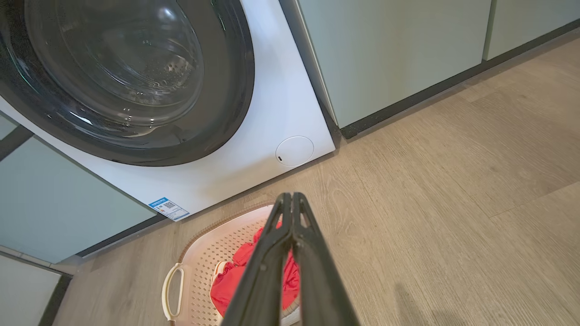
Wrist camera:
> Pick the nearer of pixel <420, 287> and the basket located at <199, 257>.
Pixel <420, 287>.
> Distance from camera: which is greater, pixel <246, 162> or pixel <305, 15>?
Pixel <246, 162>.
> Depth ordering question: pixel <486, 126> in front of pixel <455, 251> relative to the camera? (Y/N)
N.
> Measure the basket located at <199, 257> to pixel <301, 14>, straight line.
Roughly 57.5 cm.
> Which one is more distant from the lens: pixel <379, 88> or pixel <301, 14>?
Pixel <379, 88>.
